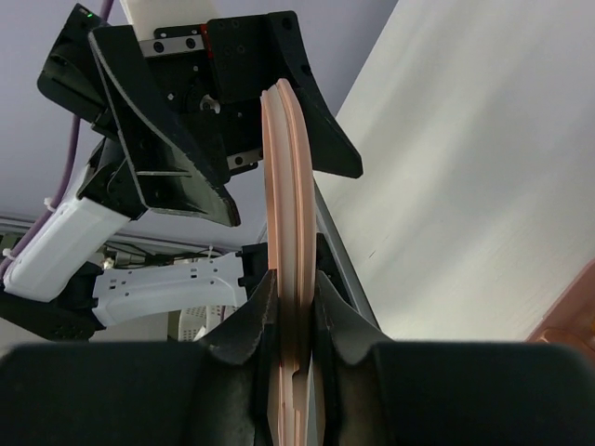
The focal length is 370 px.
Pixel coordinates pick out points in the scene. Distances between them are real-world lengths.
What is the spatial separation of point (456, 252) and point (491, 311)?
71 mm

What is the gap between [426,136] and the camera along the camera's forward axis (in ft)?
1.48

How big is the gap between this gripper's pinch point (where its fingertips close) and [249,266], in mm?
358

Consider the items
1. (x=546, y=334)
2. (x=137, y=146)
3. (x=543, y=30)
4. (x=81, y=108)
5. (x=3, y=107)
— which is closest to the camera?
(x=137, y=146)

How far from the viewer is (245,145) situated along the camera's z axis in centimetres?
26.1

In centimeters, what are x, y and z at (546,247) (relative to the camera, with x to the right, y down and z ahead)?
(20.5, 1.7, 30.2)

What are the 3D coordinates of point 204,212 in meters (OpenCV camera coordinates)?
(-0.052, -0.008, 0.195)

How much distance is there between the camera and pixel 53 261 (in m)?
0.39

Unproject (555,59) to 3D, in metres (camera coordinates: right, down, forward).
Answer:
(0.227, -0.150, 0.322)

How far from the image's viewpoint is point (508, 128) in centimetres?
35.3

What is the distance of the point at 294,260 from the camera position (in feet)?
0.34

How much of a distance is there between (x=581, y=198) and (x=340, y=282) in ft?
1.06

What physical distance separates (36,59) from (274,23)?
1.700 ft

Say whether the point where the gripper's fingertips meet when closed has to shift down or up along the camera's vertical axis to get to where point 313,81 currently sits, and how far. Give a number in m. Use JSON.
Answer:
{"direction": "up", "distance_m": 0.115}

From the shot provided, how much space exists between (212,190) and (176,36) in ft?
0.37

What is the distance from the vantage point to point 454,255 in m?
0.38

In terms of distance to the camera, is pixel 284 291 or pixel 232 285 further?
pixel 232 285

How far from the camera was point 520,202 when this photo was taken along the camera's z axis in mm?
329

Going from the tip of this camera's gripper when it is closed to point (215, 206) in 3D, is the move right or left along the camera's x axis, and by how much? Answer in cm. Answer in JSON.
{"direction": "left", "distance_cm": 4.1}

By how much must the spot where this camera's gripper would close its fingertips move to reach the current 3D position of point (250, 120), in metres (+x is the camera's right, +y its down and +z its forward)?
(-0.034, -0.095, 0.109)

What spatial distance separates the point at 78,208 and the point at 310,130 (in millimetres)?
247

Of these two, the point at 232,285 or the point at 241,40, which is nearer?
the point at 241,40

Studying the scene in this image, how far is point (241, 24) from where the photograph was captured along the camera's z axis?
234mm

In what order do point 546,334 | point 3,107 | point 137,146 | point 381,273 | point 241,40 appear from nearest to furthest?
1. point 137,146
2. point 241,40
3. point 546,334
4. point 381,273
5. point 3,107

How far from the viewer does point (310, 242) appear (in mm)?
105

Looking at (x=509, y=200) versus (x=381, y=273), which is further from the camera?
(x=381, y=273)

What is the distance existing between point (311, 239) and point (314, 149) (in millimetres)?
136
